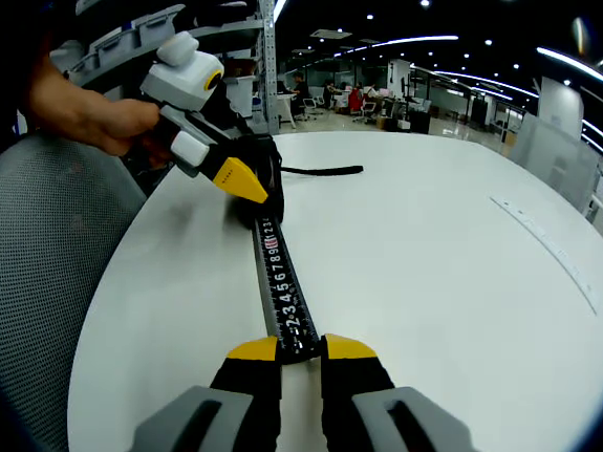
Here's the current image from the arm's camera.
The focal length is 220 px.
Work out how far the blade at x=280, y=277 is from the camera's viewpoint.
Looking through the camera, the blade at x=280, y=277 is about 161 mm away.
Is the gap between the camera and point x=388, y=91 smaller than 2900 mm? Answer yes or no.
no
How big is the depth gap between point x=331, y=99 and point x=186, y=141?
With point x=186, y=141 set to zero depth, point x=331, y=99 sits at 4889 mm.
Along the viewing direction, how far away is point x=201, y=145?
The distance from the camera to point x=201, y=145 is 170 mm.
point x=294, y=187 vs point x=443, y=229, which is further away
Out of point x=294, y=187 and point x=443, y=229, the one further from the camera is point x=294, y=187.
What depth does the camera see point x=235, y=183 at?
The camera's distance to point x=235, y=183 comes out to 188 mm.
